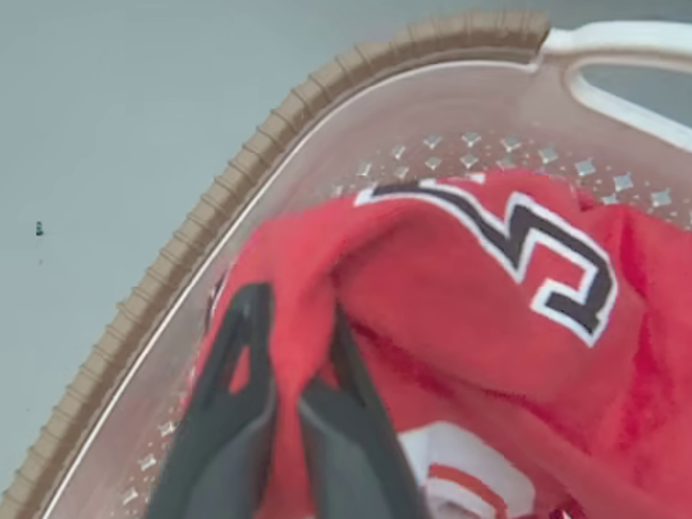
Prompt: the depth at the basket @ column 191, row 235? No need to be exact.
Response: 8 inches.

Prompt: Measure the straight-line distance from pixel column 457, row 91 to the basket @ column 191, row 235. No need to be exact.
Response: 4 inches.

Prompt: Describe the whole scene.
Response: A basket with perforated sides, a brown ribbed rim and a white handle sits on a plain grey surface. Inside it is a heap of red fabric with black and white markings. Dark gripper fingers reach in from the bottom of the view and are at a fold of the fabric.

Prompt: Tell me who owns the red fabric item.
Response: I can't tell from the photo who owns it.

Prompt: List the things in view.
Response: A basket, red fabric with black and white markings, dark gripper fingers and a grey surface.

